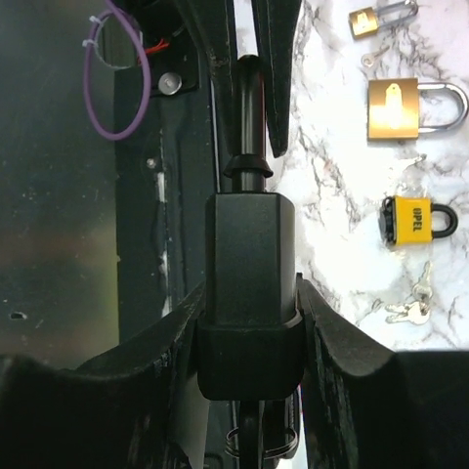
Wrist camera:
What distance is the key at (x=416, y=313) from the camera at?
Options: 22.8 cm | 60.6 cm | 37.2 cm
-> 37.2 cm
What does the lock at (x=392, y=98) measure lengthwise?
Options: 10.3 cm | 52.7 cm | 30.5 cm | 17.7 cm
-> 10.3 cm
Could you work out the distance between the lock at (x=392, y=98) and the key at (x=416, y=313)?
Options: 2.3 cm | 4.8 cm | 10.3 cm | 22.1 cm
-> 22.1 cm
